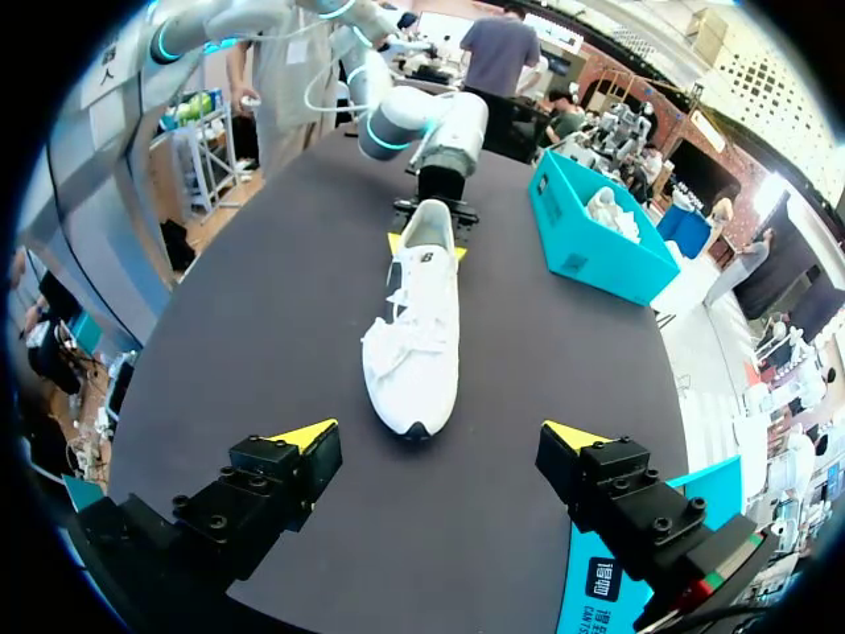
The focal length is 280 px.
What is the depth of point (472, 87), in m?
1.426
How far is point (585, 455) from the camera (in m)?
0.070
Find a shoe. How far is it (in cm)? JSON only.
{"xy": [409, 350], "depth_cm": 26.9}
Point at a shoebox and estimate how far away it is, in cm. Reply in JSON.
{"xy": [585, 251], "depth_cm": 45.5}
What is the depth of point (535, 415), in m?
0.338
